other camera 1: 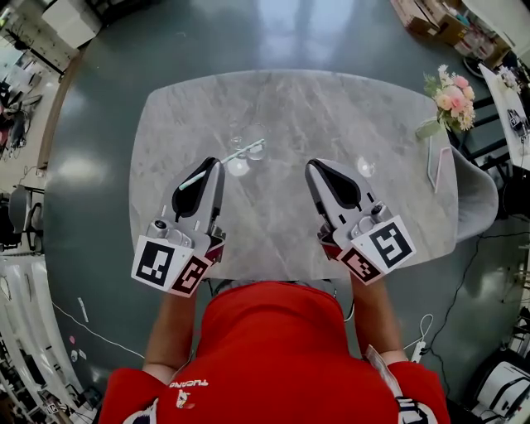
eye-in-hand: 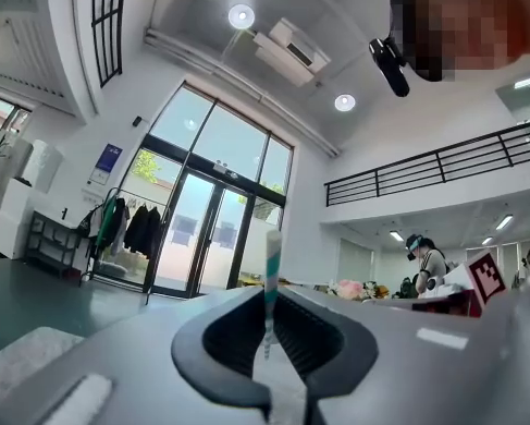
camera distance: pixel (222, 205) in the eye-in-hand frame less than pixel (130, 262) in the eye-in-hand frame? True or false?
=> False
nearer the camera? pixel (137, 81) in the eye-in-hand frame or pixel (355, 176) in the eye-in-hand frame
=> Pixel (137, 81) in the eye-in-hand frame
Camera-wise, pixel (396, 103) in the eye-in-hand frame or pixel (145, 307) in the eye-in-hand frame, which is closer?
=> Pixel (145, 307) in the eye-in-hand frame
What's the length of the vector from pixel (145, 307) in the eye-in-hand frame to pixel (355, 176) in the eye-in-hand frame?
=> About 5.33 meters
